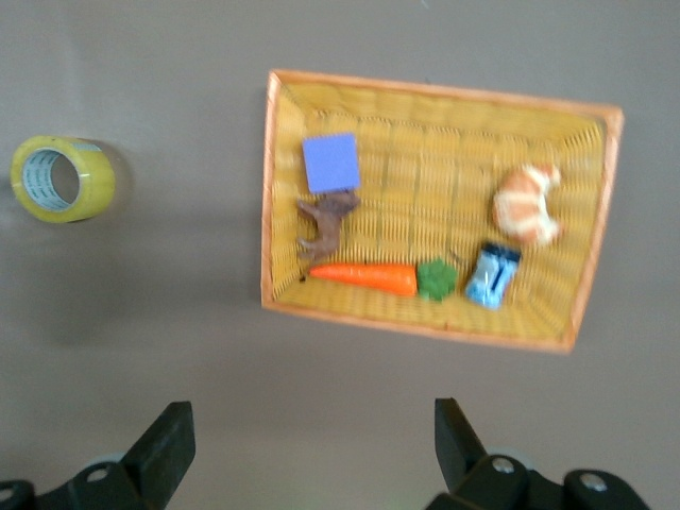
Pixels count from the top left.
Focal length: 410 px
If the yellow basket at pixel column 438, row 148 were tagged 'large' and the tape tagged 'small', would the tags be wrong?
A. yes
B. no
B
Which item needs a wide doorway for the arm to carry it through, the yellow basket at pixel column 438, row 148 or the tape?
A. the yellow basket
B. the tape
A
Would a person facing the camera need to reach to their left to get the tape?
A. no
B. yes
A
